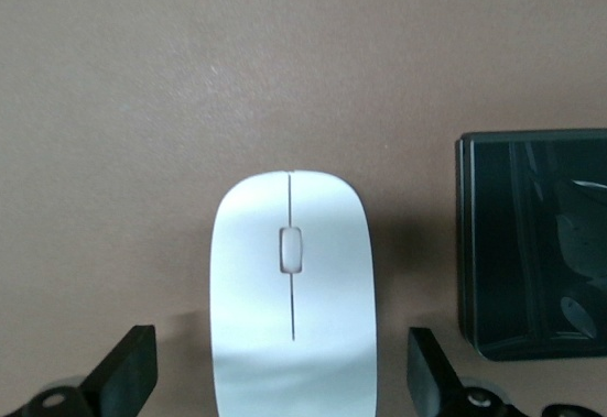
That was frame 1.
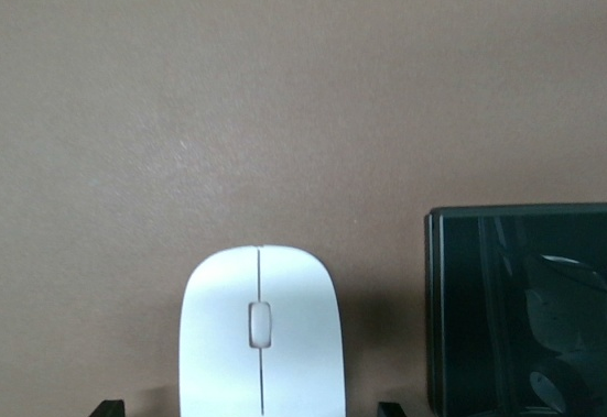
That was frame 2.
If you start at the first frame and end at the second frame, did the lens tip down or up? Up
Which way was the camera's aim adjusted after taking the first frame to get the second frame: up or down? Up
